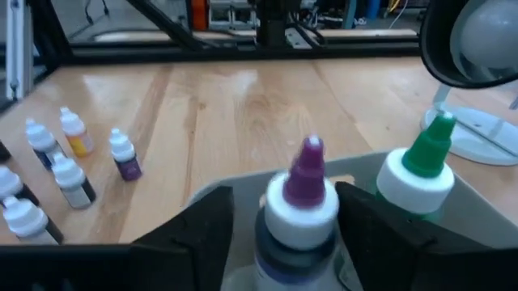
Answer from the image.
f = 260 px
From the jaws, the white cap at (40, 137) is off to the left as seen in the photo.
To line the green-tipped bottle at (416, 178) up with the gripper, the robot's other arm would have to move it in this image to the left.
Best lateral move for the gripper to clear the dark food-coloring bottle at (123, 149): right.
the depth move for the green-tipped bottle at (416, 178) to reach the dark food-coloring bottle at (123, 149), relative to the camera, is farther
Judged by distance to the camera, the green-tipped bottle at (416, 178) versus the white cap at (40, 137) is closer.
